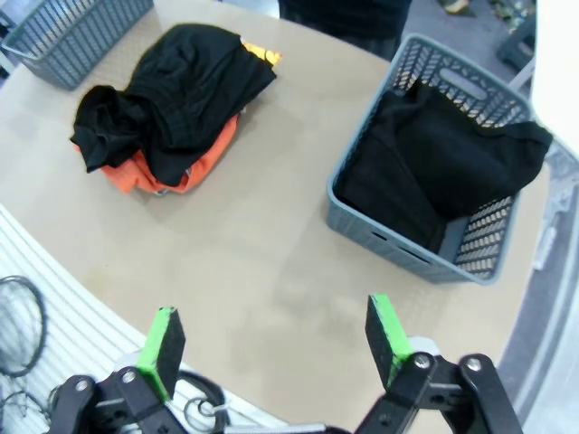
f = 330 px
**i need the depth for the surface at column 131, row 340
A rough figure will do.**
54 cm

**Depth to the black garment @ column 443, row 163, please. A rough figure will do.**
36 cm

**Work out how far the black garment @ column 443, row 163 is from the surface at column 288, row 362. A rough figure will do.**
32 cm

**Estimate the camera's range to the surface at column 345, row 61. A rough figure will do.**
53 cm

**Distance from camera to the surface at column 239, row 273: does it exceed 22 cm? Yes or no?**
yes

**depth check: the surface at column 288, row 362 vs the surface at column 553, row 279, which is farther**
the surface at column 553, row 279

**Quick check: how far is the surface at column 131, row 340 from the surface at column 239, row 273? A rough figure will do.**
29 cm

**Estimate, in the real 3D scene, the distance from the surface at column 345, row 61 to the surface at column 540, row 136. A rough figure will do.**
35 cm

